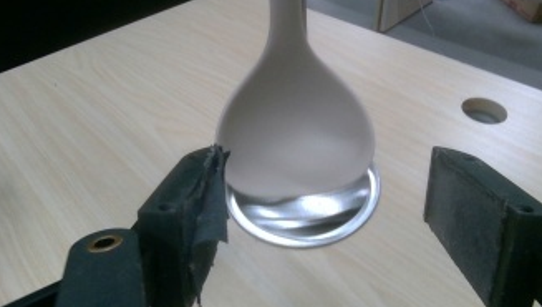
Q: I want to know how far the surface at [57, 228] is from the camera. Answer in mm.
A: Roughly 334 mm.
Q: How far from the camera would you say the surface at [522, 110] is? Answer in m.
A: Roughly 0.398 m.
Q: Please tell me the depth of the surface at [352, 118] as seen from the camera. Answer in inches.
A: Roughly 7.6 in.
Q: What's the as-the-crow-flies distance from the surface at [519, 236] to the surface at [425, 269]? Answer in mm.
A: Roughly 235 mm.
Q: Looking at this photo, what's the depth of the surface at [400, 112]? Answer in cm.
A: Roughly 41.0 cm.
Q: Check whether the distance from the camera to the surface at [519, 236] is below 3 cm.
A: No.
